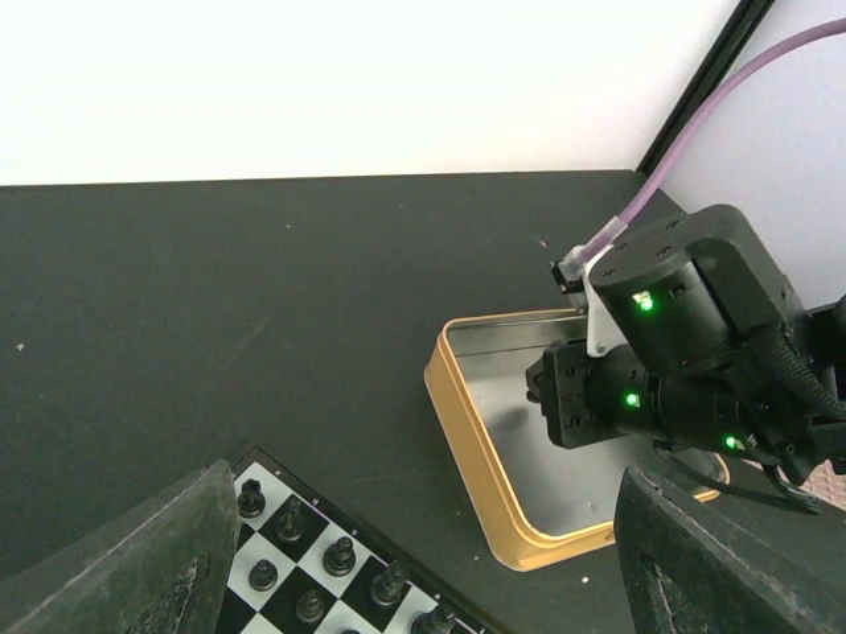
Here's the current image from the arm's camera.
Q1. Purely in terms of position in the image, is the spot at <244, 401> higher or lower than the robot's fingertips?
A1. Higher.

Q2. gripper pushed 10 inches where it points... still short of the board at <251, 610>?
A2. No.

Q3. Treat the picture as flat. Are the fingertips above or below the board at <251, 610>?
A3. Above.

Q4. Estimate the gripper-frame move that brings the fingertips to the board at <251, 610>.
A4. 3.8 inches to the left, 7.6 inches down and 4.4 inches forward.

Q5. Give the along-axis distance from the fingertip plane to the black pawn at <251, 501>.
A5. 6.1 inches.

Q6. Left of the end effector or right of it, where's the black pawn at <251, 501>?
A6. Left.

